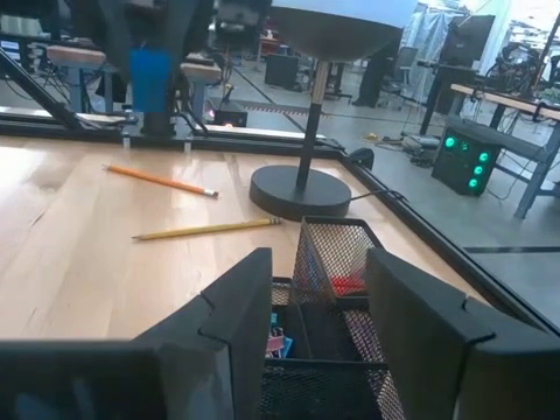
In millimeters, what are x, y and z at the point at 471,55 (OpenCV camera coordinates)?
(1728, -1393, 3424)

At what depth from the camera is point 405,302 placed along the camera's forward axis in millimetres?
79

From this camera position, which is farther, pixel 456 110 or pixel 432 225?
pixel 456 110

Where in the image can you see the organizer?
(331, 296)

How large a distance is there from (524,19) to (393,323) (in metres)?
4.099

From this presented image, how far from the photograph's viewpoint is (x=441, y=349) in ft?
0.216

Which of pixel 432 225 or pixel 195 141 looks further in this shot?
pixel 195 141

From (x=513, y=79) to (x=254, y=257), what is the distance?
3654 millimetres

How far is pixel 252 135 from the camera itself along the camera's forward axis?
30.62 inches

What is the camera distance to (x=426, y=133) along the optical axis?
12.472 feet

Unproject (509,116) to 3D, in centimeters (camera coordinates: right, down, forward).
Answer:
(191.5, -78.5, 318.2)

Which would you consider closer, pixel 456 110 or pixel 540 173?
pixel 540 173

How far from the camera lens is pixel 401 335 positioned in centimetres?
8.1

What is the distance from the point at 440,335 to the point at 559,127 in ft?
10.347

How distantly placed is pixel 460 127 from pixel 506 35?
991 mm

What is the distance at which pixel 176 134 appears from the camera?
0.709 meters

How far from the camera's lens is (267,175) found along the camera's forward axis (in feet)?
1.905

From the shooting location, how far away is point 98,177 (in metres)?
0.544
